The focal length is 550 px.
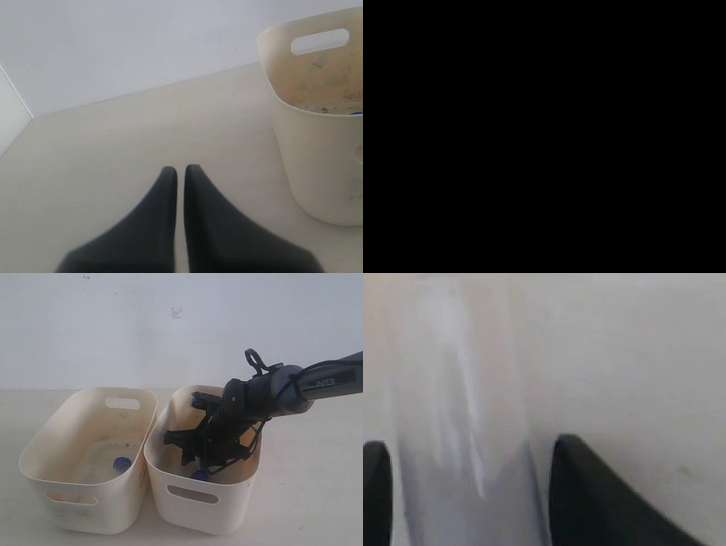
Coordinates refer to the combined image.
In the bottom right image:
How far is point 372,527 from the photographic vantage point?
95 mm

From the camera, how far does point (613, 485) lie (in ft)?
0.329

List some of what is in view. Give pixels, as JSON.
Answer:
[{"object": "clear tube", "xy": [452, 378]}]

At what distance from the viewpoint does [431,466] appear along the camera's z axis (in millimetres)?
116

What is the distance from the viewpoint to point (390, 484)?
0.358 feet

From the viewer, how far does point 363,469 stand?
9.9 centimetres

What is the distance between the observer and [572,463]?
10.8cm

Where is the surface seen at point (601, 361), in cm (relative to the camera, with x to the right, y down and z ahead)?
(1.1, -0.9, 11.0)

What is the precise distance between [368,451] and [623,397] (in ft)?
0.166

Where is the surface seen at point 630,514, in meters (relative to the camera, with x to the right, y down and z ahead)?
(0.013, 0.016, 0.092)

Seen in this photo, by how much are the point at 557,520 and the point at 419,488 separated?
0.029 m

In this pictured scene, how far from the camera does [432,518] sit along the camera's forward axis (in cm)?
11.7

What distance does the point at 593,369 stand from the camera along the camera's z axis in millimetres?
110

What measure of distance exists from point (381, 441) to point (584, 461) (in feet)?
0.132
